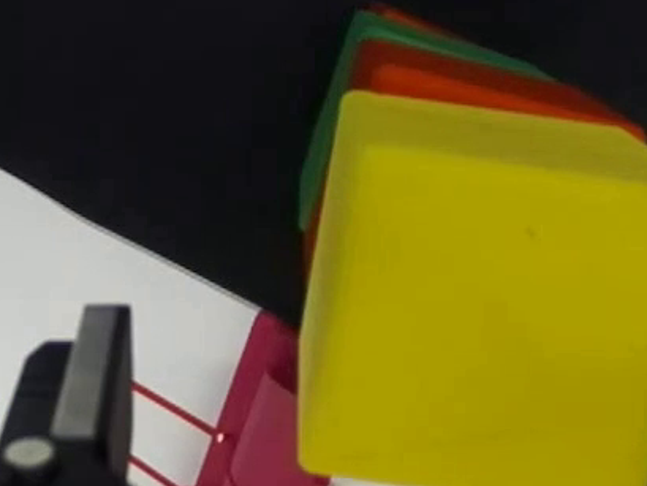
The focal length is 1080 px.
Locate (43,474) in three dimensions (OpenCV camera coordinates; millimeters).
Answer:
(-29, 23, 108)

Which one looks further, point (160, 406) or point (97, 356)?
point (160, 406)

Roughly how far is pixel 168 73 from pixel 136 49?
0.013 metres

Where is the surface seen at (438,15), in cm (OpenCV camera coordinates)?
(3.5, -7.1, 33.9)

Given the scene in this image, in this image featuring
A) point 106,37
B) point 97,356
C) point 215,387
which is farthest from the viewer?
point 215,387

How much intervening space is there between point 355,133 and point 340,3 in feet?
0.631

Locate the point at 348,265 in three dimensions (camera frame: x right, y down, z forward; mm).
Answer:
(3, 3, 150)

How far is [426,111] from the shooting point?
18.1 cm

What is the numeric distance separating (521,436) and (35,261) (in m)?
0.242

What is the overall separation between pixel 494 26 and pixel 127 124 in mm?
120

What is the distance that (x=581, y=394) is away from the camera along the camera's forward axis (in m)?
0.155

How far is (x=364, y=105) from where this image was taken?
177 millimetres

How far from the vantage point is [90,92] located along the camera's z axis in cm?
34.4

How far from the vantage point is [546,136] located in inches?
6.78

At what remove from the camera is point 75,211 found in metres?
0.357

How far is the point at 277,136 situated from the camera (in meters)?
0.349

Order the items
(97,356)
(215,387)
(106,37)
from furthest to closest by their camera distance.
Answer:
1. (215,387)
2. (106,37)
3. (97,356)

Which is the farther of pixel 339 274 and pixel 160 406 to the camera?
pixel 160 406

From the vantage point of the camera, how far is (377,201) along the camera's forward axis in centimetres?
14.7

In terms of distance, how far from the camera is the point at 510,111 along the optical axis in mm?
194

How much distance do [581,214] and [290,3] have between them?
207 mm

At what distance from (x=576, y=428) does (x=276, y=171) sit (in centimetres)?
20.8
